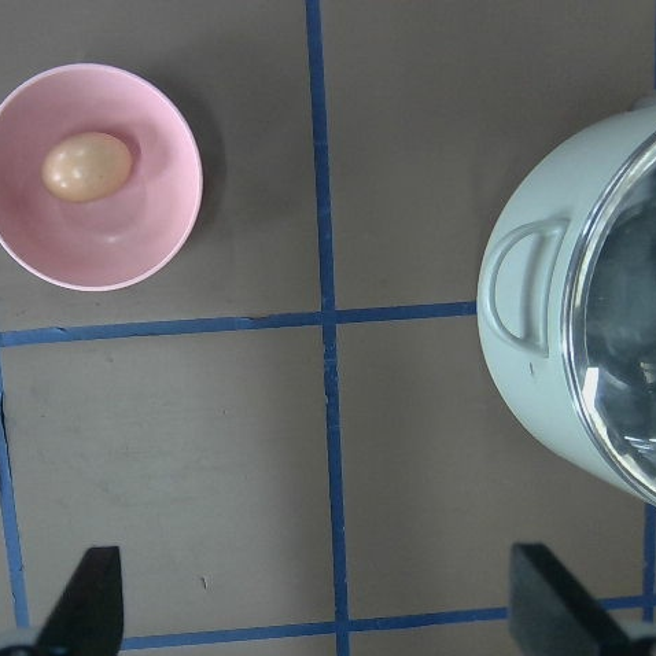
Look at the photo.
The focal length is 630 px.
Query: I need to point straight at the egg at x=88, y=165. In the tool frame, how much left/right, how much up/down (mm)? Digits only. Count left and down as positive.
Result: [+123, -137]
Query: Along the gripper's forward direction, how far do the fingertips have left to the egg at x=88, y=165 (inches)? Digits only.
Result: 10.3
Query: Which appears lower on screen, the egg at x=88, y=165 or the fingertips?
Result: the fingertips
